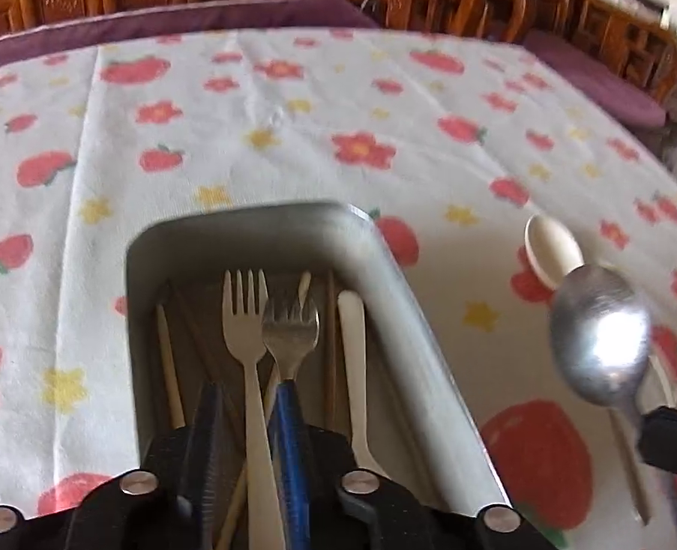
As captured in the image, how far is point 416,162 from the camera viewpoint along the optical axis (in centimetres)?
37.6

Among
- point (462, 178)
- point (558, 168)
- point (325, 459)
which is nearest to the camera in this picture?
point (325, 459)

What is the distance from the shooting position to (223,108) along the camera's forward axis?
0.393m

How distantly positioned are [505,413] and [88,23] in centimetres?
113.1

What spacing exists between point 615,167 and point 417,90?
25.1cm

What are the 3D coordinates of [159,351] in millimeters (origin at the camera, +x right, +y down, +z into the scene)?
(-89, 39, 217)

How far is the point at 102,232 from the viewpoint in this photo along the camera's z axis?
268mm

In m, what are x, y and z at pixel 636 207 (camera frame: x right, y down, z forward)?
(0.319, -0.069, 0.408)

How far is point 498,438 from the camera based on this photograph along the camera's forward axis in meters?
0.220

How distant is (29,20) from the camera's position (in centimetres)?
85.2

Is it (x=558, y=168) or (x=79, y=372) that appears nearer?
(x=79, y=372)

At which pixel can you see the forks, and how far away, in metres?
(258, 339), 0.225 metres

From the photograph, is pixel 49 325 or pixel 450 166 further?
pixel 450 166

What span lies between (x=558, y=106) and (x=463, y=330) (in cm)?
44.3

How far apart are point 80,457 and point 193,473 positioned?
13.8 cm

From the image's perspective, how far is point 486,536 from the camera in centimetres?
6.6

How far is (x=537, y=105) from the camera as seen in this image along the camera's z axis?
0.528 metres

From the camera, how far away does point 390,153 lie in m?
0.379
